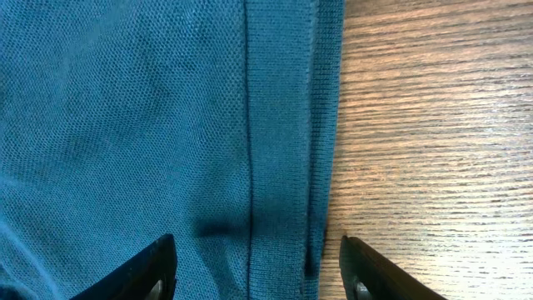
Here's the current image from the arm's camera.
For the blue fabric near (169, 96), what's the left/right correction for the gripper (cm)? Use a full sentence. The lateral move that lines the hand up with the blue fabric is 3.2cm to the left.
Which way in the onboard image, up or down, gets the tool pointing at the blue fabric? Use a full sentence. For pointing at the blue fabric, the required shift in the wrist image is up.
From the tips of the fingers, how far forward along the approach axis is the blue fabric (cm)? Use a full sentence. The fingertips would come level with the blue fabric after a forward move of 1.8cm.
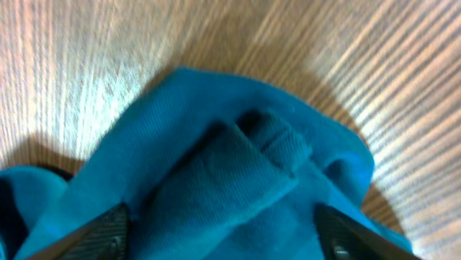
Which way in the onboard image, up or down, gets the tool pointing at the blue fabric near (220, 157)? Use a full sentence. For pointing at the blue fabric near (220, 157), the required shift in the wrist image is up.
